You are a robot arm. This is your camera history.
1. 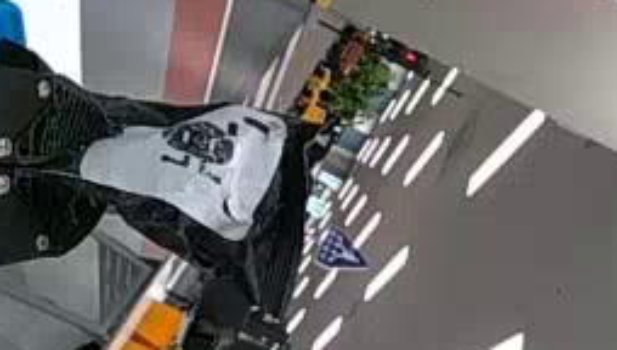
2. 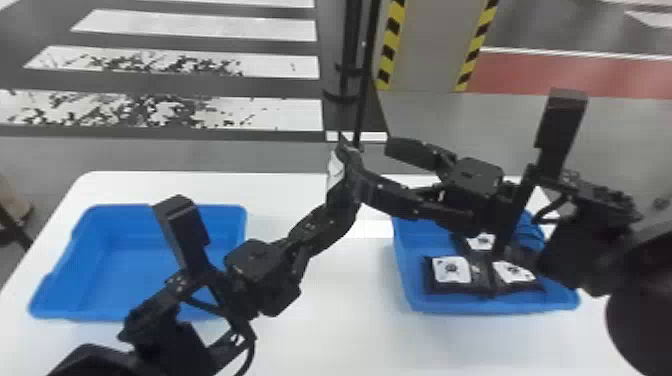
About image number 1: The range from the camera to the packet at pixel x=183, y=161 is 0.18 meters.
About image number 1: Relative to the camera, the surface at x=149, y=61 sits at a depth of 2.90 meters.
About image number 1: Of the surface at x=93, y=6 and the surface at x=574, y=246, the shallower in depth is the surface at x=93, y=6.
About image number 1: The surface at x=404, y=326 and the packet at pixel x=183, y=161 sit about 5.05 meters from each other.
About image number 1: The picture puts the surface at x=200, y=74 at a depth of 3.92 meters.
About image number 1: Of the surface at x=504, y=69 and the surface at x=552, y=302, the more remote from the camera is the surface at x=552, y=302.
